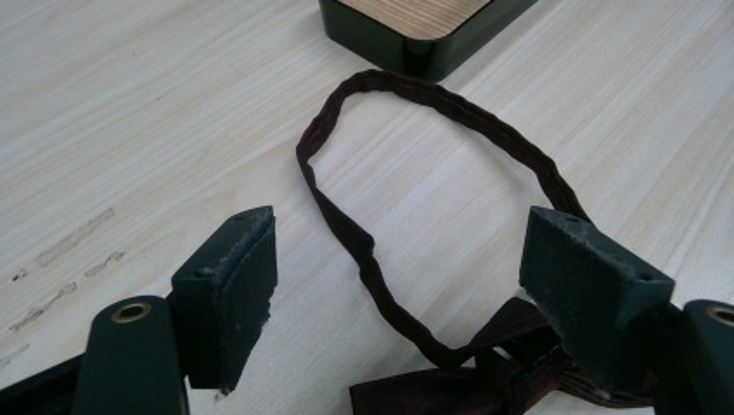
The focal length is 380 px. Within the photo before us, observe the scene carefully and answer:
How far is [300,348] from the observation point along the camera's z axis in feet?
0.483

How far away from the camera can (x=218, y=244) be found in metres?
0.078

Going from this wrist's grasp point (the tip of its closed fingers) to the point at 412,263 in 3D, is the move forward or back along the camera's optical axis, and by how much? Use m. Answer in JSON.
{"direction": "forward", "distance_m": 0.049}

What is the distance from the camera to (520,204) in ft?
0.573

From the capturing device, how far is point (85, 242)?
17.7 centimetres

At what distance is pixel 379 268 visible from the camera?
16.1 cm

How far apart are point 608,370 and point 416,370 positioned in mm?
82

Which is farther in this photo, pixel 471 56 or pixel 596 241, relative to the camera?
pixel 471 56

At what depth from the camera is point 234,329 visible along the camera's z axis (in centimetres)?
7.3

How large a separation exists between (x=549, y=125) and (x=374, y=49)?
107 mm

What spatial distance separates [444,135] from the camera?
0.198 metres

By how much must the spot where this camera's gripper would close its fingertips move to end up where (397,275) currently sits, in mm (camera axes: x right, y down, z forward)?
(3, 22, 47)

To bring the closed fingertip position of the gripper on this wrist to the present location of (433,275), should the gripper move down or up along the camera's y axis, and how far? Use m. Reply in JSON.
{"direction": "down", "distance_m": 0.021}

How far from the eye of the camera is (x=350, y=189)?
7.25 inches

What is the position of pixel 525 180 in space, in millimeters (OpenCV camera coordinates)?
(76, -13, 181)

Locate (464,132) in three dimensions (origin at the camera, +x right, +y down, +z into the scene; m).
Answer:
(0.051, -0.040, 0.198)

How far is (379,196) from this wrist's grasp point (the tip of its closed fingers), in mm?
69

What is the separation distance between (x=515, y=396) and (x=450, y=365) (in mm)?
25

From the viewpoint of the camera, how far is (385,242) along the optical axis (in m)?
0.168

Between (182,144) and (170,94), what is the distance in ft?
0.143

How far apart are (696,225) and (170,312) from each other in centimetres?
20.5

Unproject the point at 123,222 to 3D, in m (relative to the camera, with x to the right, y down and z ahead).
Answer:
(-0.119, 0.007, 0.182)

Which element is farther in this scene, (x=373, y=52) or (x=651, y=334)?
(x=373, y=52)

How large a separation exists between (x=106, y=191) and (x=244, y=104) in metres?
0.085

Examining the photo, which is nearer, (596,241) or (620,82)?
(596,241)

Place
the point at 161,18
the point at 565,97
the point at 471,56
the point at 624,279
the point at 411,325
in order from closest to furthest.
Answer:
1. the point at 624,279
2. the point at 411,325
3. the point at 565,97
4. the point at 471,56
5. the point at 161,18

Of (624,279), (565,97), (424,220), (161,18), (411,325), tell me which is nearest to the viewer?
(624,279)
